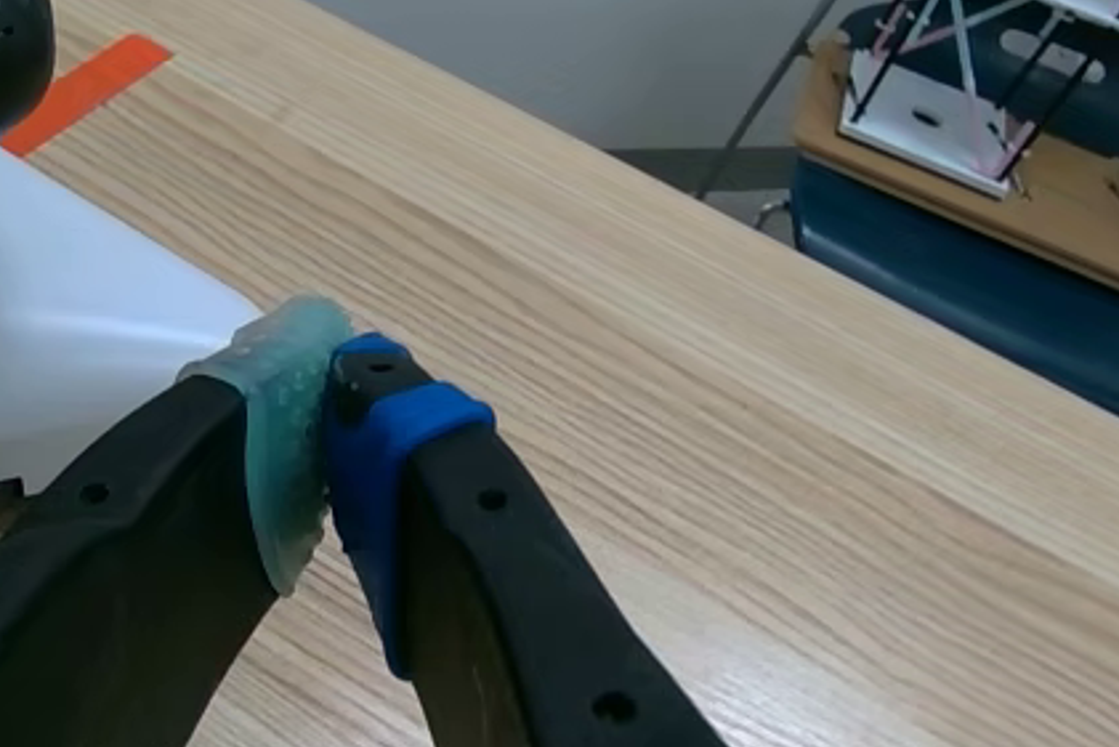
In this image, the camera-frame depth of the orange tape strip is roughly 36.8 centimeters.
